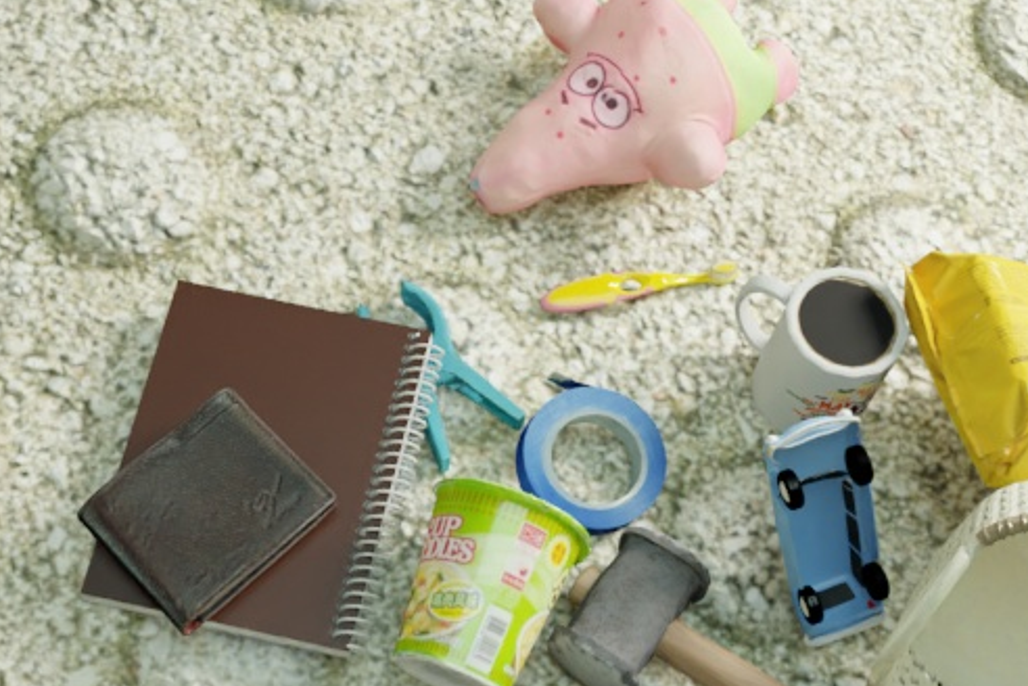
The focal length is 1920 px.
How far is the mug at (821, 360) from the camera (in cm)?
119.1
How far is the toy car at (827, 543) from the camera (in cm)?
112.7
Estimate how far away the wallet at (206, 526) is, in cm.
111.2
